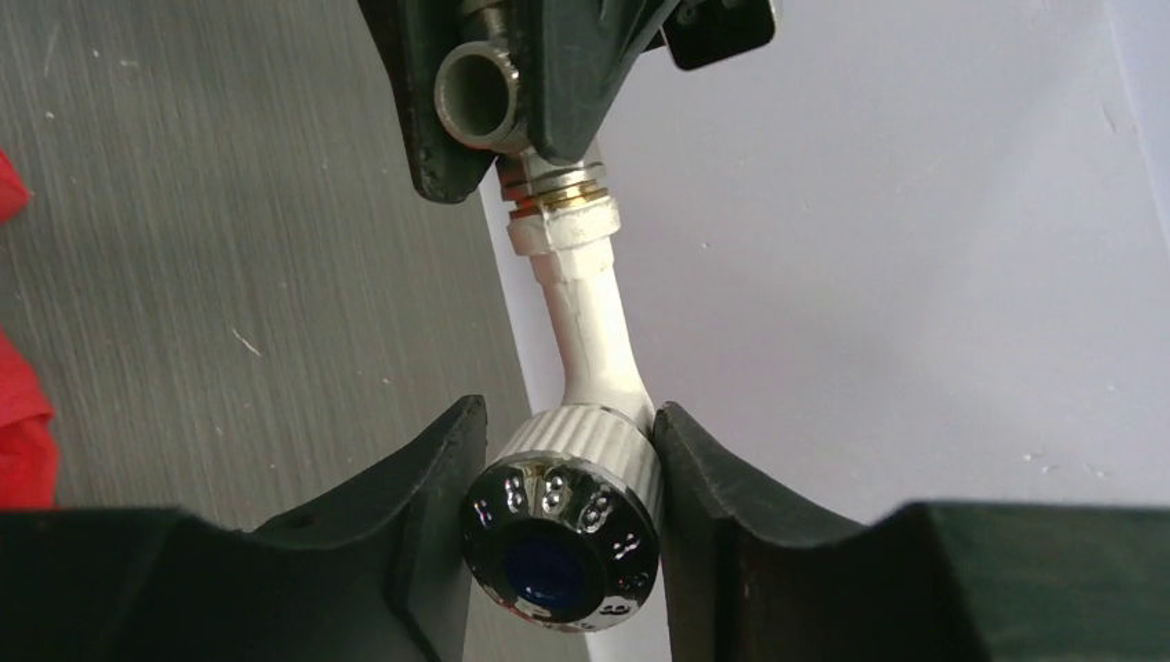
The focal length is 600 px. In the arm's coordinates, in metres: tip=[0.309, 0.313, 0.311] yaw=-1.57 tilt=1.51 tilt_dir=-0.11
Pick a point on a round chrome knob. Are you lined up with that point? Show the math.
Round chrome knob: at (562, 504)
Where the gripper would land if lowered vertically: (565, 410)
Offset right in the picture ~ -0.026 m
Offset up in the picture ~ -0.033 m
Picture right, in the arm's axes = (cos(yaw), sin(yaw)) = (cos(-1.57), sin(-1.57)) = (0.001, -1.000)
Picture up, in the arm's axes = (-sin(yaw), cos(yaw)) = (1.000, 0.001)
Move = offset right * picture right + offset up * picture up = -0.026 * (0.001, -1.000) + (-0.033) * (1.000, 0.001) = (-0.033, 0.026) m
Goal = tip + move = (0.309, 0.313) + (-0.033, 0.026) = (0.276, 0.339) m
Distance to move = sqrt((-0.033)**2 + 0.026**2) = 0.042 m
Lined up (within 0.02 m)? 0.042 >= 0.02, so no
